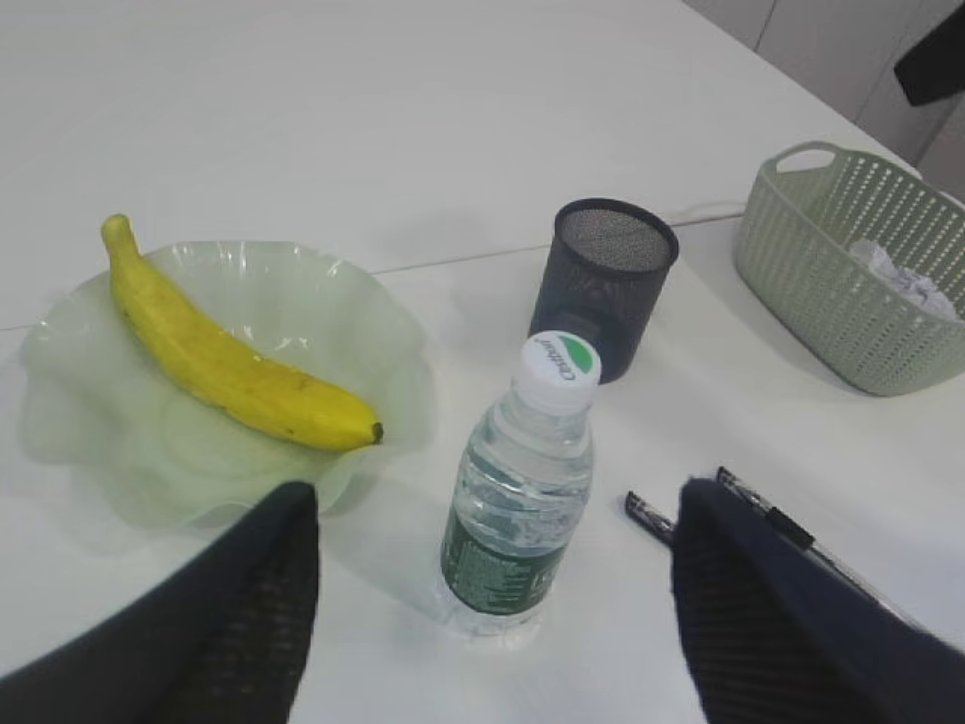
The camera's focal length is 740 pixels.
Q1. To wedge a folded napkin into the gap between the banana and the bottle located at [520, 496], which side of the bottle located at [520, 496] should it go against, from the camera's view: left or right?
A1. left

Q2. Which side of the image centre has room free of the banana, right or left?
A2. right

